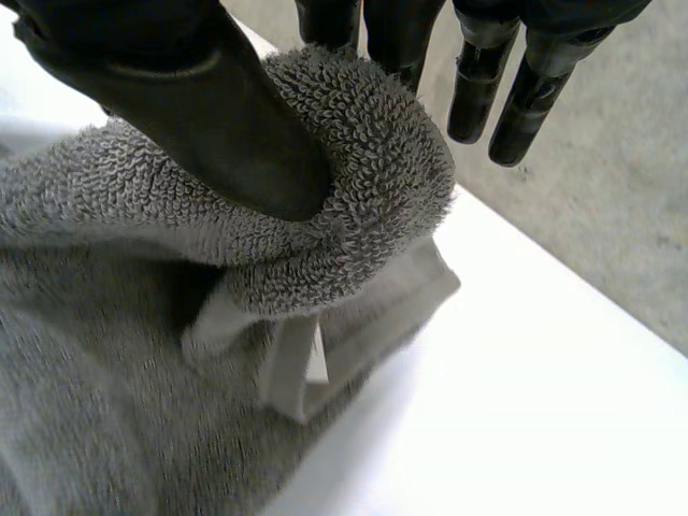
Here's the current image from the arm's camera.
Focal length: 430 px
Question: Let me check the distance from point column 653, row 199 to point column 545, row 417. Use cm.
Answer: 34.1 centimeters

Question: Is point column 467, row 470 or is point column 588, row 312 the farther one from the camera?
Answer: point column 588, row 312

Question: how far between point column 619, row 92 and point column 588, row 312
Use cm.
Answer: 29.3 centimeters

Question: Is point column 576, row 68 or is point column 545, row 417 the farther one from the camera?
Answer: point column 576, row 68

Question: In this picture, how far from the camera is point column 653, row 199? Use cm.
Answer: 55.8 centimeters

